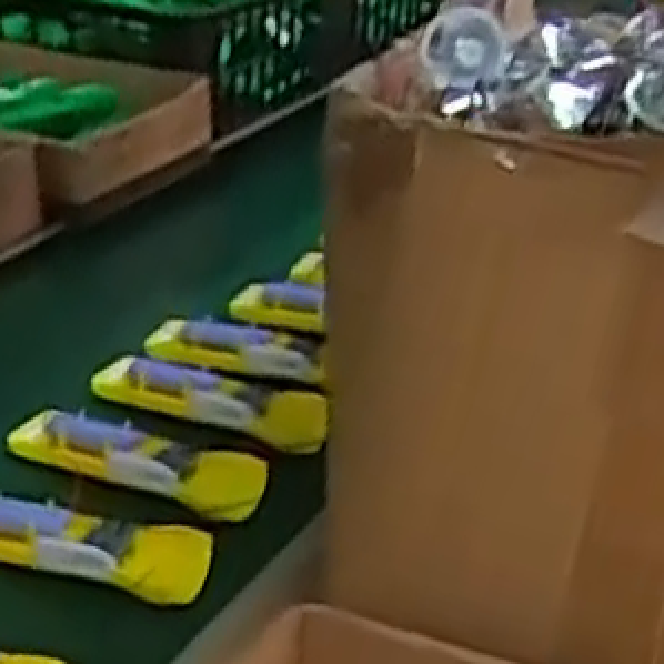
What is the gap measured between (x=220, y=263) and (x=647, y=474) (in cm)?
63.5

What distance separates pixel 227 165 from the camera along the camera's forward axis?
1135 mm

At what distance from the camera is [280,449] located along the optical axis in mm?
820

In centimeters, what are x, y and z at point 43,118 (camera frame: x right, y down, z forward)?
(-23.9, -17.6, 114.6)

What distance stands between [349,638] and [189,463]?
21.7 cm

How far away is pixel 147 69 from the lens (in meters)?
1.205

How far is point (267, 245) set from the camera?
1141 millimetres

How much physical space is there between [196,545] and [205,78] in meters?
0.552

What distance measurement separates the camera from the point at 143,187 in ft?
3.649

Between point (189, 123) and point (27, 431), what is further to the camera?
point (189, 123)

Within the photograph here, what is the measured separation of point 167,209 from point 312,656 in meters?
0.572

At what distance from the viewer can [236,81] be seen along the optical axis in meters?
1.239

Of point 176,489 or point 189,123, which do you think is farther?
point 189,123

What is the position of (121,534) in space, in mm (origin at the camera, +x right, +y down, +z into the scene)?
(-111, 106, 721)

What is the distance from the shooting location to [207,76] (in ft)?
3.881

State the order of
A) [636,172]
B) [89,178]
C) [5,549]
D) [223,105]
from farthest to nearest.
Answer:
[223,105] → [89,178] → [5,549] → [636,172]

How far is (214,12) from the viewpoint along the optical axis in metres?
1.187

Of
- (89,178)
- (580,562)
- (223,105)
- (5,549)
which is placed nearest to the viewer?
(580,562)

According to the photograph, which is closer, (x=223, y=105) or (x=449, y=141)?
(x=449, y=141)

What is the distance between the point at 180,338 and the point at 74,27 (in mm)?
430

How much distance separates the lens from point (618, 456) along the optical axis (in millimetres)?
540

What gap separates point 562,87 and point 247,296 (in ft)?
1.398

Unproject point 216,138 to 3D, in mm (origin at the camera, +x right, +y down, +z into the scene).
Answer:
(-100, -167, 1198)
